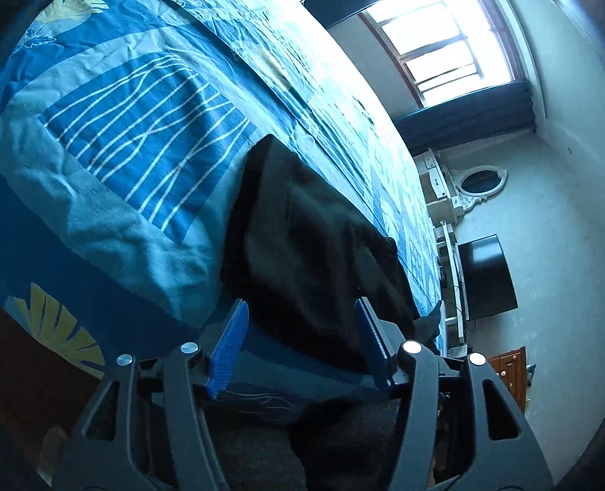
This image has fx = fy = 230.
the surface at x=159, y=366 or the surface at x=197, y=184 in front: surface at x=159, y=366
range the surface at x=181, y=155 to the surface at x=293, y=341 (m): 0.167
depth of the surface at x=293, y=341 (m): 0.171
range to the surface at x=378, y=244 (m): 0.333
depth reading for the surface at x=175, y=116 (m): 0.147
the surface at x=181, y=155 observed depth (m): 0.148
